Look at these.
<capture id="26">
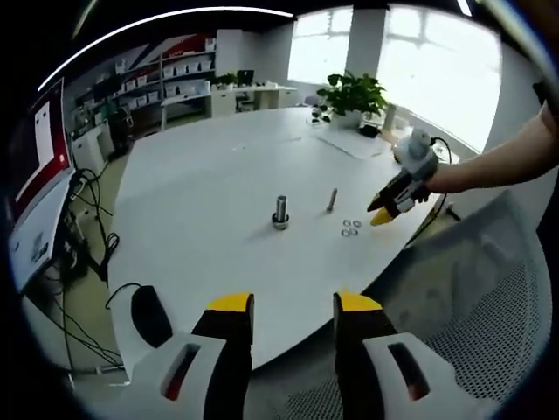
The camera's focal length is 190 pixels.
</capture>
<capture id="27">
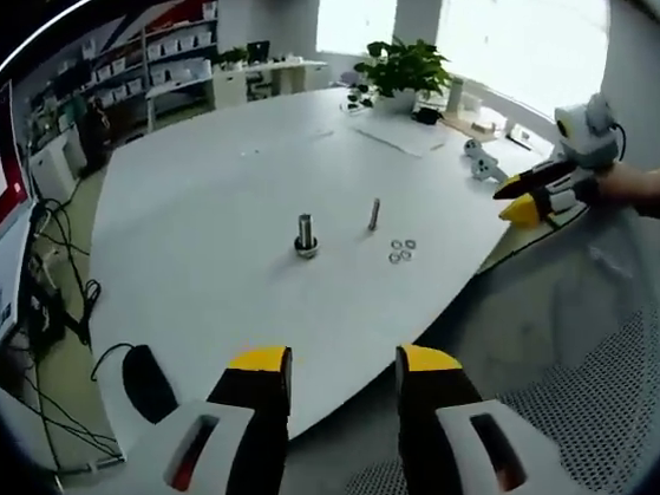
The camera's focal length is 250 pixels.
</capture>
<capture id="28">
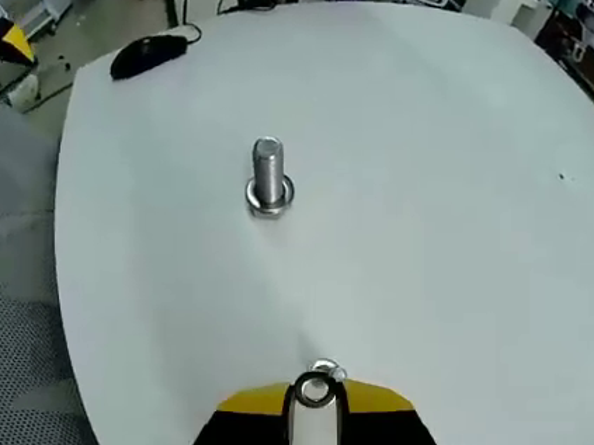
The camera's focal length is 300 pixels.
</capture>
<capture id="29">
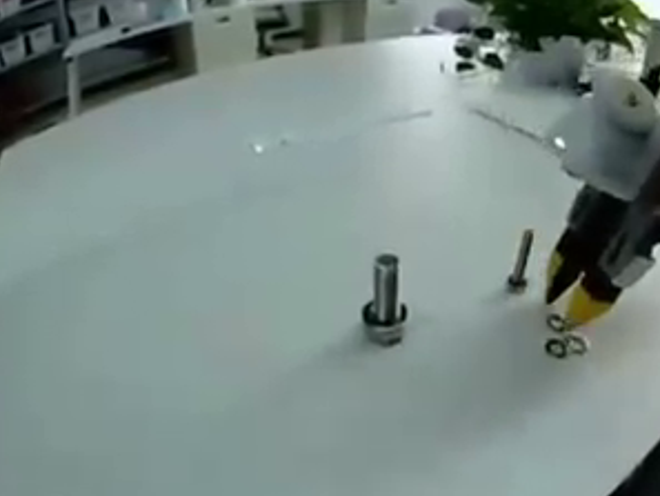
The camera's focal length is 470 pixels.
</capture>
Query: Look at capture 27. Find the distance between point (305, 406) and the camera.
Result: Approximately 23.2 centimeters.
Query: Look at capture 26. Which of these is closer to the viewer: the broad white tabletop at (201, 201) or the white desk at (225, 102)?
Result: It's the broad white tabletop.
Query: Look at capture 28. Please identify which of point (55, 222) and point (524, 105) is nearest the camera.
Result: The nearer one is point (55, 222).
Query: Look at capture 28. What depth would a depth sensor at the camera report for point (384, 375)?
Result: Depth: 17.8 centimeters.
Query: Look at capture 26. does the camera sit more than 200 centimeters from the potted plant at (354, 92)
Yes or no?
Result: no
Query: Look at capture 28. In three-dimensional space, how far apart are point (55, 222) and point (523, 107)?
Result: ~65.1 centimeters
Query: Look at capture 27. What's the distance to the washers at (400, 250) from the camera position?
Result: Somewhere near 39.3 centimeters.
